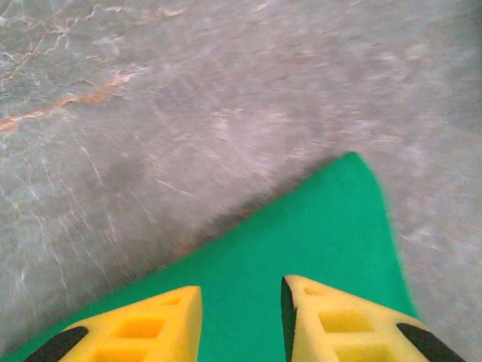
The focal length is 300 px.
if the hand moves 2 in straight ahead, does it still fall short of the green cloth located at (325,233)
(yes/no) yes
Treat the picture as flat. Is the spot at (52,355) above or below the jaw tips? In the picture, the spot at (52,355) is below the jaw tips.
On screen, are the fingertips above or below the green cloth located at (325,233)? In the picture, the fingertips are below the green cloth located at (325,233).
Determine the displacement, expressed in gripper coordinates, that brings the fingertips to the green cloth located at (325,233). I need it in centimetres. It's 5.8 cm right, 4.8 cm down and 9.9 cm forward in the gripper's frame.
